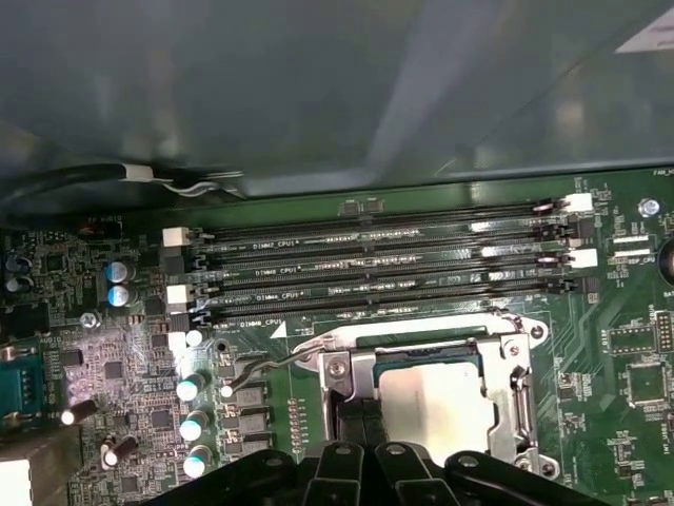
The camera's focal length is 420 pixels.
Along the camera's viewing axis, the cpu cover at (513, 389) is 16.2 centimeters out.
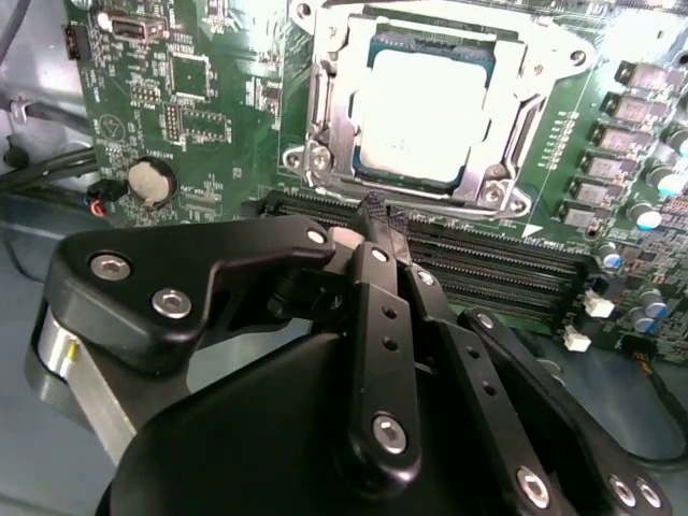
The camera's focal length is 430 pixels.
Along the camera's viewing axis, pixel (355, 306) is 9.2 centimeters out.
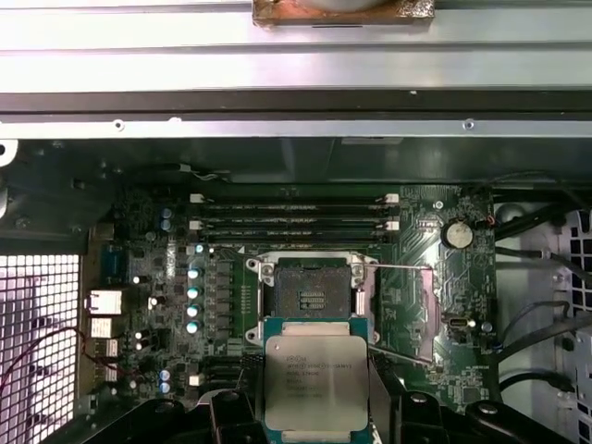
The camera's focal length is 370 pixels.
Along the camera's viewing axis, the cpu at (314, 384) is 15.0 centimeters out.
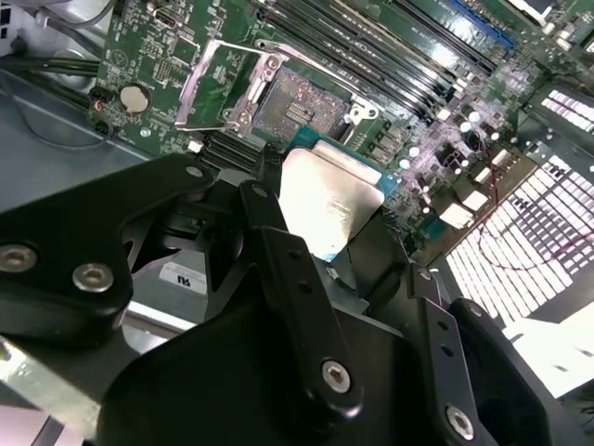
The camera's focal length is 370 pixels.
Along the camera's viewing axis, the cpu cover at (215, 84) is 26.9 centimeters out.
